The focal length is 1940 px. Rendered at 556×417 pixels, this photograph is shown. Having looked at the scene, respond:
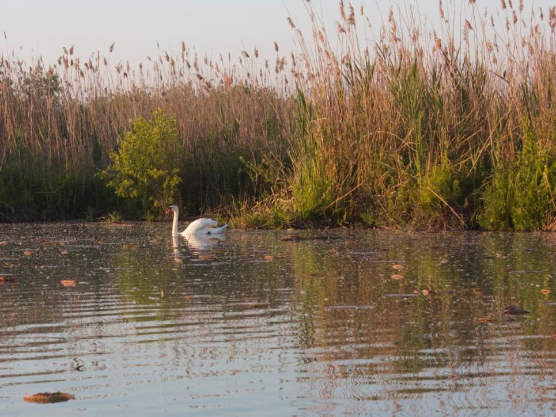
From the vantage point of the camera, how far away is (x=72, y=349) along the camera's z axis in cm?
886

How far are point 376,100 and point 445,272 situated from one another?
30.7ft

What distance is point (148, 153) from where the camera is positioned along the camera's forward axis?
26472 millimetres

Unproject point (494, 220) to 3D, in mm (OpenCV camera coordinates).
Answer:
(2387, 131, 21469)

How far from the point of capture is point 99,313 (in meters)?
11.0

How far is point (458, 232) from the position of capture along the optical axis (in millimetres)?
21540

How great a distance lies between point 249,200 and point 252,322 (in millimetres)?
16343

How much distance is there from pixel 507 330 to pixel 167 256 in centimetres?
850

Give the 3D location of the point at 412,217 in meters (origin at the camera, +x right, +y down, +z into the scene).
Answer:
(1.57, 0.10, 22.56)

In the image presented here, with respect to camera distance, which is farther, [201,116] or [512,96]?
[201,116]

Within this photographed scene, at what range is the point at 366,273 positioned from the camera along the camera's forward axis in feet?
47.0

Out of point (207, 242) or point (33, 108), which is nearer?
point (207, 242)

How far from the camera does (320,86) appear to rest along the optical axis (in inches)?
960

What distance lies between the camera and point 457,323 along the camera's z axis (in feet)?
32.3

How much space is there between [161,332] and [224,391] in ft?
7.96

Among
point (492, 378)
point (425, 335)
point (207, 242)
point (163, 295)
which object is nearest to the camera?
point (492, 378)

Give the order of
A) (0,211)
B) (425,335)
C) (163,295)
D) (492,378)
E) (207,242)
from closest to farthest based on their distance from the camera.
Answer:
(492,378) → (425,335) → (163,295) → (207,242) → (0,211)

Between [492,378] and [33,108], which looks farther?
[33,108]

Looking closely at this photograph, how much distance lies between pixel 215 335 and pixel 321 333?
517 mm

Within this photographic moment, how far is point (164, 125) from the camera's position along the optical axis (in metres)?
26.9

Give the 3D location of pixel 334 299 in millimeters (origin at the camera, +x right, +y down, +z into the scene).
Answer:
(339, 549, 11664)

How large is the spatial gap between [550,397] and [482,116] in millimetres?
16339

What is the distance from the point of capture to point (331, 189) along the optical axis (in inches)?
926
